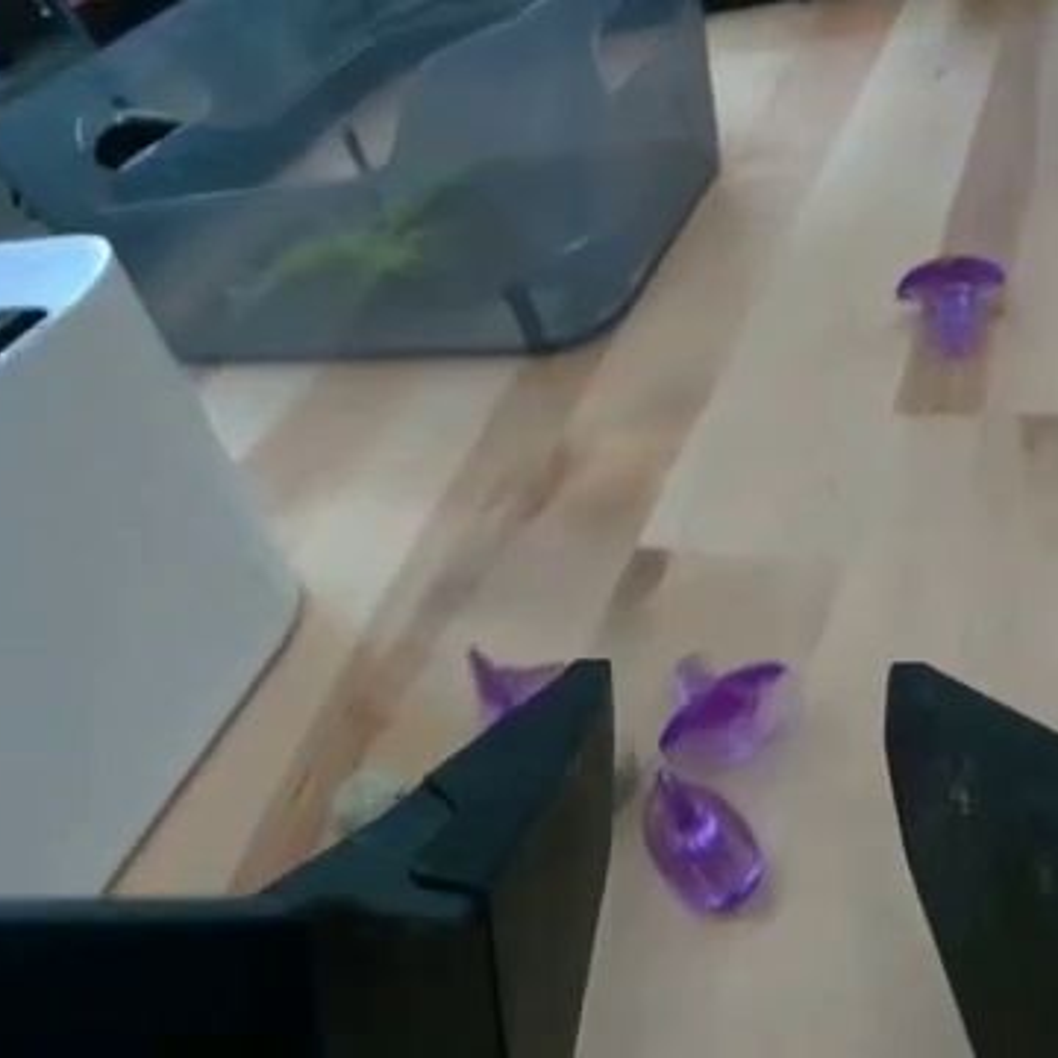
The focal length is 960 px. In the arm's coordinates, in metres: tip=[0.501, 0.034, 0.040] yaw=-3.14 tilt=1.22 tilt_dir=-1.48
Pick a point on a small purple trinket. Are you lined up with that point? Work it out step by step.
Small purple trinket: at (700, 839)
Going straight down, the gripper lands at: (807, 886)
Offset right in the image ≈ -0.015 m
Offset up in the image ≈ 0.008 m
Image right, in the arm's axes = (cos(yaw), sin(yaw)) = (cos(-3.14), sin(-3.14)) = (-1.000, -0.002)
Image up, in the arm's axes = (-sin(yaw), cos(yaw)) = (0.002, -1.000)
Move = offset right * image right + offset up * image up = -0.015 * (-1.000, -0.002) + 0.008 * (0.002, -1.000) = (0.015, -0.008) m
Goal = tip + move = (0.501, 0.034) + (0.015, -0.008) = (0.516, 0.026) m
Length of the move = sqrt(0.015^2 + (-0.008)^2) = 0.017 m
Lined up (within 0.02 m)? 0.017 < 0.02, so yes
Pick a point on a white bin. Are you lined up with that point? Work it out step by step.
White bin: at (7, 592)
Going straight down, the gripper lands at: (807, 886)
Offset right in the image ≈ -0.113 m
Offset up in the image ≈ 0.035 m
Image right, in the arm's axes = (cos(yaw), sin(yaw)) = (cos(-3.14), sin(-3.14)) = (-1.000, -0.002)
Image up, in the arm's axes = (-sin(yaw), cos(yaw)) = (0.002, -1.000)
Move = offset right * image right + offset up * image up = -0.113 * (-1.000, -0.002) + 0.035 * (0.002, -1.000) = (0.113, -0.035) m
Goal = tip + move = (0.501, 0.034) + (0.113, -0.035) = (0.614, -0.001) m
Length of the move = sqrt(0.113^2 + (-0.035)^2) = 0.118 m
Lined up (within 0.02 m)? 0.118 >= 0.02, so no
